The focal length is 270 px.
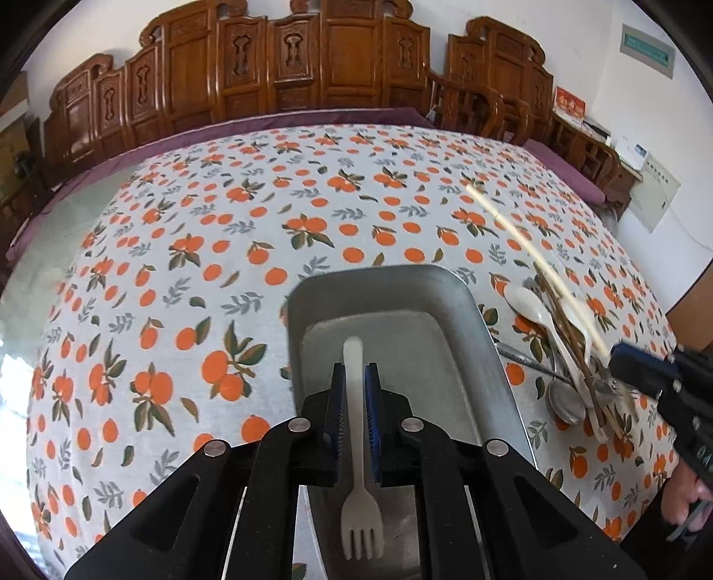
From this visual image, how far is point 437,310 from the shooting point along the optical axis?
0.217 m

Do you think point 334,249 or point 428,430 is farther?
point 334,249

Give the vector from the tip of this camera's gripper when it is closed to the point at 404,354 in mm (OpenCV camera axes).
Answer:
(37, 4, 74)

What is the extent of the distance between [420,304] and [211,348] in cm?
17.5

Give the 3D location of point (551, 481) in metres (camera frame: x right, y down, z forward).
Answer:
(0.158, 0.143, 0.143)

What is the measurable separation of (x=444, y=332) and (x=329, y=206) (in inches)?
7.84

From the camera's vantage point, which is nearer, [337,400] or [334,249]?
[337,400]

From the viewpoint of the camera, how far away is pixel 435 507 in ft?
0.154

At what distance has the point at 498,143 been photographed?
1.855ft

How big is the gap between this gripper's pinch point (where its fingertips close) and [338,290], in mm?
76

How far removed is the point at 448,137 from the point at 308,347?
1.925 ft

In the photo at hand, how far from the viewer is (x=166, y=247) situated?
0.863 feet

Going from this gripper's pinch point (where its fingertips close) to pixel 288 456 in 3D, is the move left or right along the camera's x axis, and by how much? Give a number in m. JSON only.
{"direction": "left", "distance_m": 0.018}

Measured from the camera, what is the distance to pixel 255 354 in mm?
199

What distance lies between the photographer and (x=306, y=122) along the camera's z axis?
0.823 m

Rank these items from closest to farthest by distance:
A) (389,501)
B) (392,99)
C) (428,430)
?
1. (428,430)
2. (389,501)
3. (392,99)

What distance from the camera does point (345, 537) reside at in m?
0.117

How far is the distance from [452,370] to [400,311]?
0.065 m

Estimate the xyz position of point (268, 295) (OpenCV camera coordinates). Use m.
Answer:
(-0.077, -0.007, 0.232)

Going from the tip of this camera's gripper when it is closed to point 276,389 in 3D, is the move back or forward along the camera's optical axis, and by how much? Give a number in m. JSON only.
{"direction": "forward", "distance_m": 0.054}

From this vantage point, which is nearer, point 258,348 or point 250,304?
point 258,348

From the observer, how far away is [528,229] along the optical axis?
33.0 cm

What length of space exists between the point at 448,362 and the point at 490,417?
0.057 metres

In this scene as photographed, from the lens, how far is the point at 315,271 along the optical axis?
0.825ft

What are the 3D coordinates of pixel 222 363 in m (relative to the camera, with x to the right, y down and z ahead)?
(-0.104, 0.046, 0.192)

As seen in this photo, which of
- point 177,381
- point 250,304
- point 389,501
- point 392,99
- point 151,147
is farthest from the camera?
point 392,99

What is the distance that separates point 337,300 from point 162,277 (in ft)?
0.644
